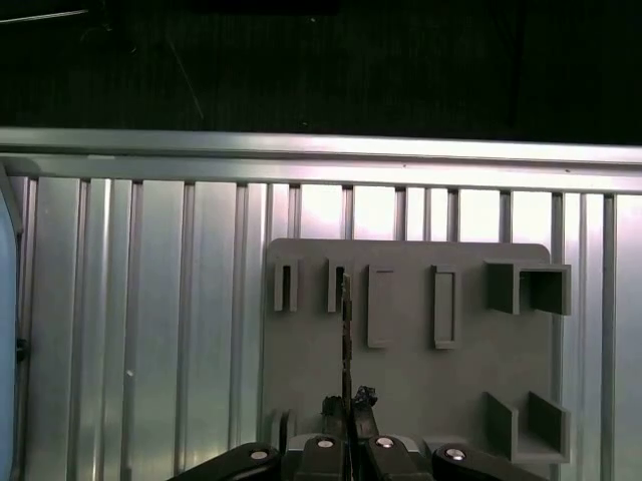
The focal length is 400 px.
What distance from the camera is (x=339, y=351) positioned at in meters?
0.287

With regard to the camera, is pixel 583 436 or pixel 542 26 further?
pixel 542 26

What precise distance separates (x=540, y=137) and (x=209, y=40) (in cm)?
92.4

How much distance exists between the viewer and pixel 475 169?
0.298 m

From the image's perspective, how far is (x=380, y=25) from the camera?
1066mm

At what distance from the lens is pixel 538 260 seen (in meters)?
0.291

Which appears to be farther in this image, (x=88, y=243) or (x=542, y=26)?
(x=542, y=26)

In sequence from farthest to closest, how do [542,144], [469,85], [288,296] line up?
[469,85] > [542,144] > [288,296]

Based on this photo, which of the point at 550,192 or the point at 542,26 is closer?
the point at 550,192

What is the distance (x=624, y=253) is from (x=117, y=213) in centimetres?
38.1

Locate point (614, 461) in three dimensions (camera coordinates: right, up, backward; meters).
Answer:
(0.218, -0.160, -0.292)

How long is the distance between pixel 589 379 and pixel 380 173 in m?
0.219

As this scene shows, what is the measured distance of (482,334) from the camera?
0.945ft

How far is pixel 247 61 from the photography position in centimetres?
105.7

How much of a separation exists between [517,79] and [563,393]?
39.00 inches

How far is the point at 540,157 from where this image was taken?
11.66 inches

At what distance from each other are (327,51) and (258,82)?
0.668 ft

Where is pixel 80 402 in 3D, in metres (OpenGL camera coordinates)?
(-0.177, -0.116, -0.291)

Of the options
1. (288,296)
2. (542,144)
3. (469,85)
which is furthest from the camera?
(469,85)

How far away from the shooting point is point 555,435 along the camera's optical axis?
10.07 inches

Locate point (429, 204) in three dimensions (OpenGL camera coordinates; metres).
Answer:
(0.082, 0.031, -0.296)

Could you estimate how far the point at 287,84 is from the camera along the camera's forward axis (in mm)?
1054

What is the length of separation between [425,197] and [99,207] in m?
0.243
